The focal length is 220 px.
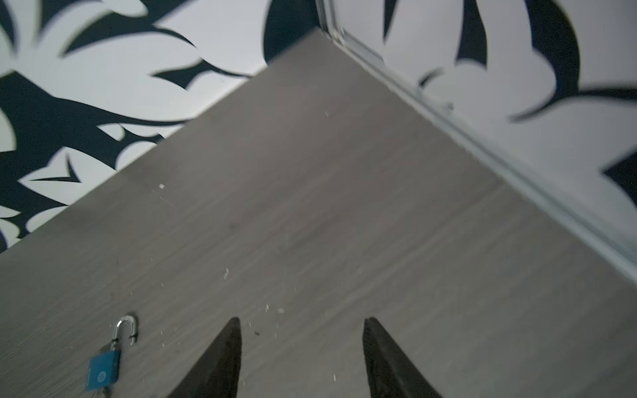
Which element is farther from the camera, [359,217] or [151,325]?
[151,325]

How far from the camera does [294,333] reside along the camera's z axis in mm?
244

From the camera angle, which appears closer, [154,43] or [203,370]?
[203,370]

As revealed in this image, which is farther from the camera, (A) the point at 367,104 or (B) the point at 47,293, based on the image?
(B) the point at 47,293

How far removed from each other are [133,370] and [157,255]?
0.444 ft

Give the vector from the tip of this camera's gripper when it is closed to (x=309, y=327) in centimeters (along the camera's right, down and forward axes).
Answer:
(0.7, 8.0, 14.8)

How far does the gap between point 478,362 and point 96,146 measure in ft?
2.11

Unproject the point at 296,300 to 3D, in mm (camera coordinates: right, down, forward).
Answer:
(-10, 108, 257)

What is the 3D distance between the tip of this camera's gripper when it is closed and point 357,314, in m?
0.16

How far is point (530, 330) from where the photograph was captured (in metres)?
0.19

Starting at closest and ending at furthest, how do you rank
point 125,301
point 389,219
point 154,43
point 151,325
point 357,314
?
point 357,314 → point 389,219 → point 151,325 → point 125,301 → point 154,43

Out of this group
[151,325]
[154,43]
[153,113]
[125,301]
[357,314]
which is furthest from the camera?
[153,113]

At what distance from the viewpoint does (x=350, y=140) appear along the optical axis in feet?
1.06

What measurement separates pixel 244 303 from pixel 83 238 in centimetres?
35.1

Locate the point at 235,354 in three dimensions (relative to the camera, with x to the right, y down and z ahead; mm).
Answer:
(-25, 53, 83)

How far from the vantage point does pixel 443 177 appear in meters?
0.27

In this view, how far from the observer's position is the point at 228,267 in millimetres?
298

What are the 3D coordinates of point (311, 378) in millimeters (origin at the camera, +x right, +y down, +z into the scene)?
(7, 168, 224)

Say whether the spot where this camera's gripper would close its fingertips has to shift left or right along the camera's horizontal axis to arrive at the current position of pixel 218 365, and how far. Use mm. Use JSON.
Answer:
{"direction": "left", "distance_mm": 25}

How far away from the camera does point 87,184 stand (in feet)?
1.53

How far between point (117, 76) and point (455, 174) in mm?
535

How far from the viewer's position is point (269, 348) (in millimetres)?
246

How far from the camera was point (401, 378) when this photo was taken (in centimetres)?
6.3

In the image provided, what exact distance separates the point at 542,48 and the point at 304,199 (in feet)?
0.92

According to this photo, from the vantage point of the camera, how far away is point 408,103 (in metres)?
0.32

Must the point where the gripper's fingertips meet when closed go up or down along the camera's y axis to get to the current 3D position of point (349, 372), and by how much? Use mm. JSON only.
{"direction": "down", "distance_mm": 107}

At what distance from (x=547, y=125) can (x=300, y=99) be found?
0.32 metres
